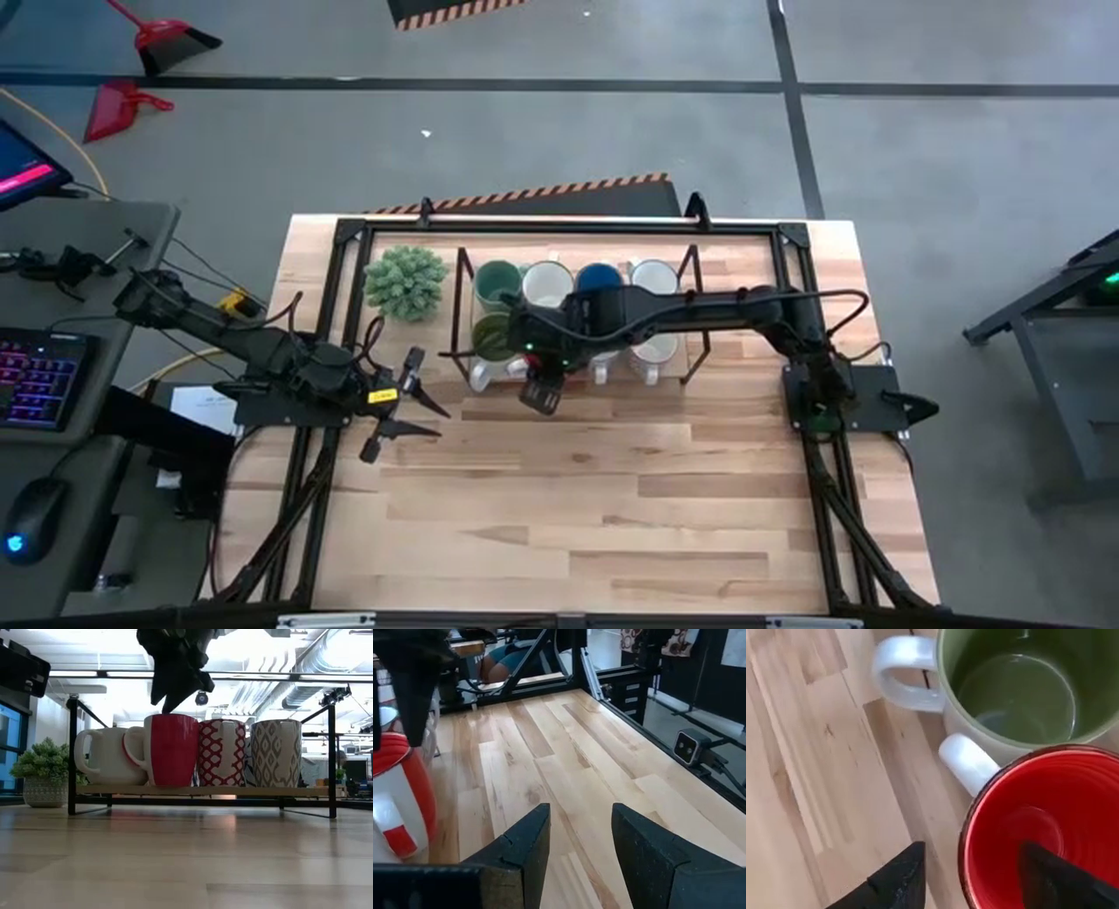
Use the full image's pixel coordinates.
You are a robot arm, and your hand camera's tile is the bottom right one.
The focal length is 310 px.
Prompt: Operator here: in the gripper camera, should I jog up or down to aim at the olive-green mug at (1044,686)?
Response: That's a move up.

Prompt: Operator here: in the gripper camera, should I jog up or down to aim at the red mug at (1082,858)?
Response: That's a move down.

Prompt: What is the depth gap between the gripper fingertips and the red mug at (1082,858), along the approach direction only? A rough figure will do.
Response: 0.05 metres in the pointing direction.

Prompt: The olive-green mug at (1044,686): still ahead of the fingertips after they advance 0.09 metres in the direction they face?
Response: yes

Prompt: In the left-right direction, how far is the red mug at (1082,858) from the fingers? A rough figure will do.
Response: Close to 0.06 metres to the right.

